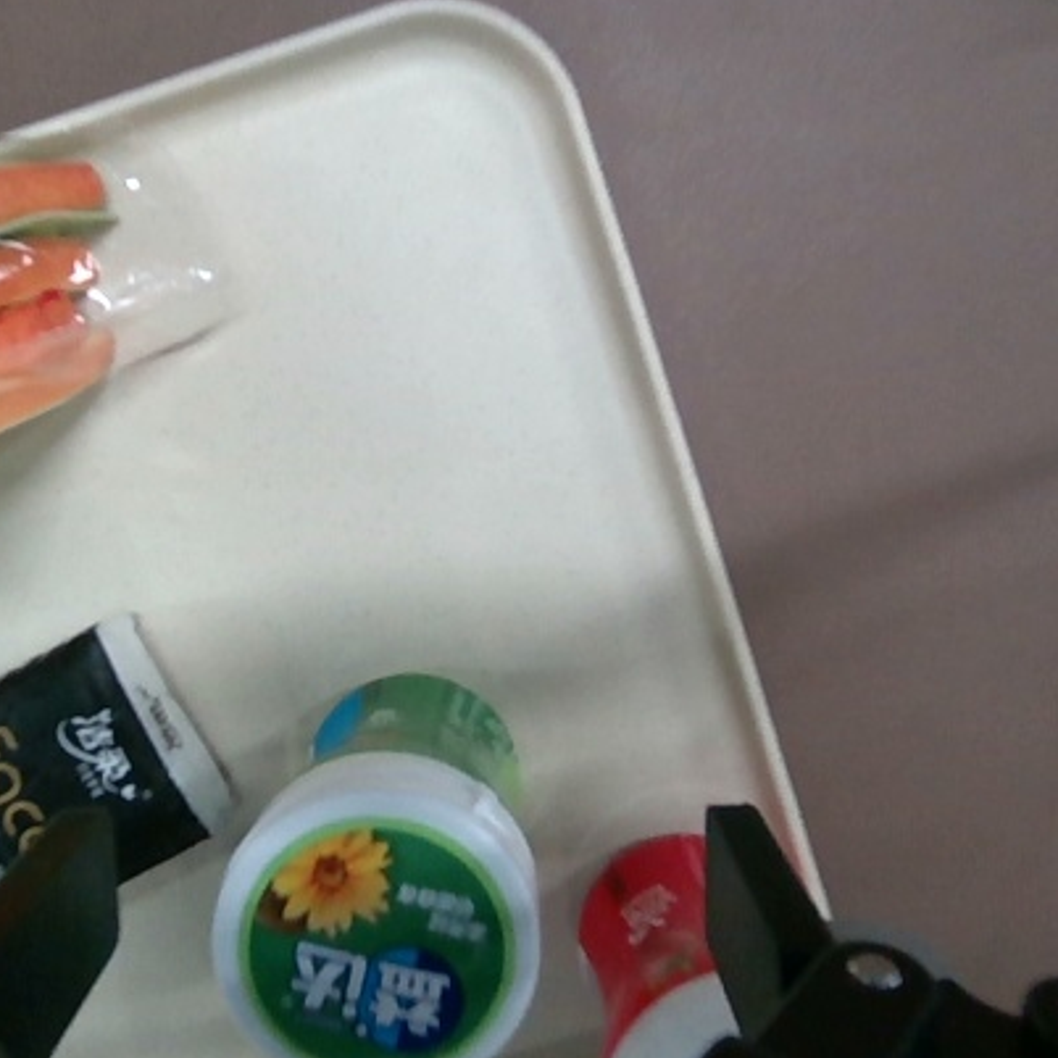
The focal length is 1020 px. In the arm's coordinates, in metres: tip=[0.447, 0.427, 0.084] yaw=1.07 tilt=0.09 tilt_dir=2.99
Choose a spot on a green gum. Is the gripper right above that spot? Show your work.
Green gum: at (380, 917)
Going straight down, the gripper lands at: (426, 789)
Gap right in the image ≈ -0.007 m
Gap up in the image ≈ -0.020 m
Image right, in the arm's axes = (cos(yaw), sin(yaw)) = (cos(1.07), sin(1.07)) = (0.480, 0.877)
Image up, in the arm's axes = (-sin(yaw), cos(yaw)) = (-0.877, 0.480)
Move = gap right × image right + gap up × image up = -0.007 × (0.480, 0.877) + (-0.020) × (-0.877, 0.480) = (0.014, -0.016) m
Goal = tip + move = (0.447, 0.427) + (0.014, -0.016) = (0.461, 0.411) m
Length of the move = √(0.014² + (-0.016)²) = 0.021 m
Lined up (within 0.02 m)? 0.021 ≥ 0.02, so no
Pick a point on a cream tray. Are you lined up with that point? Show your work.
Cream tray: at (422, 443)
Going straight down, the gripper lands at: (426, 789)
Gap right in the image ≈ -0.007 m
Gap up in the image ≈ 0.056 m
Image right, in the arm's axes = (cos(yaw), sin(yaw)) = (cos(1.07), sin(1.07)) = (0.480, 0.877)
Image up, in the arm's axes = (-sin(yaw), cos(yaw)) = (-0.877, 0.480)
Move = gap right × image right + gap up × image up = -0.007 × (0.480, 0.877) + 0.056 × (-0.877, 0.480) = (-0.052, 0.021) m
Goal = tip + move = (0.447, 0.427) + (-0.052, 0.021) = (0.395, 0.448) m
Length of the move = √((-0.052)² + 0.021²) = 0.056 m
Lined up (within 0.02 m)? 0.056 ≥ 0.02, so no
